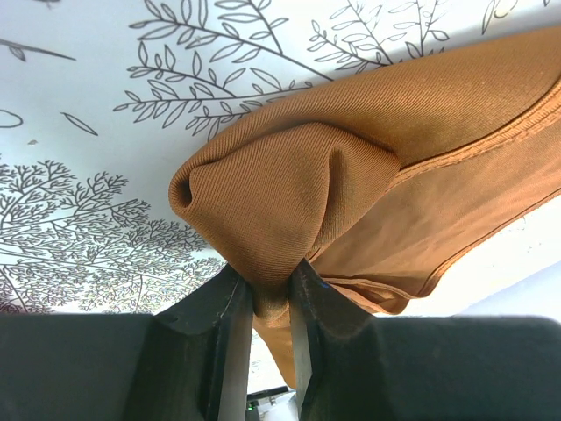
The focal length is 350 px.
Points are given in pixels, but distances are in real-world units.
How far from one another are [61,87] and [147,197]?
0.041 metres

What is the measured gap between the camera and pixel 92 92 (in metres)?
0.073

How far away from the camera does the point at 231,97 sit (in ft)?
0.282

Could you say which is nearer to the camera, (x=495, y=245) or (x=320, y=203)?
(x=320, y=203)

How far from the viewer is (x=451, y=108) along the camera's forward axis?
10.7 centimetres

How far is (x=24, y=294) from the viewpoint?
122 mm

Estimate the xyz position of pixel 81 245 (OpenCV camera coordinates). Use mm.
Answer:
(-63, 10, 111)

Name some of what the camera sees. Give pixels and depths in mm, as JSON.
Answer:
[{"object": "napkin", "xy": [351, 175], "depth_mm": 110}]

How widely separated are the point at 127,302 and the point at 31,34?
118 millimetres

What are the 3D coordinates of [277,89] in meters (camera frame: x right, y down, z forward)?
(0.001, -0.032, 0.089)

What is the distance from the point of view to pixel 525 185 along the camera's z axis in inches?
7.81

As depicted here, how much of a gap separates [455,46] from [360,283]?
16.3 centimetres

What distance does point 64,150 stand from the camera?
3.21 inches

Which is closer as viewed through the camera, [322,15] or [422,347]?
[422,347]

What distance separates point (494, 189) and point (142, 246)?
7.26 inches

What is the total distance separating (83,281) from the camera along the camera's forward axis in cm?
12.8

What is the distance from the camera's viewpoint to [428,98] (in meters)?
0.101

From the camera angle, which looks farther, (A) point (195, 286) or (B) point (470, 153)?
(A) point (195, 286)
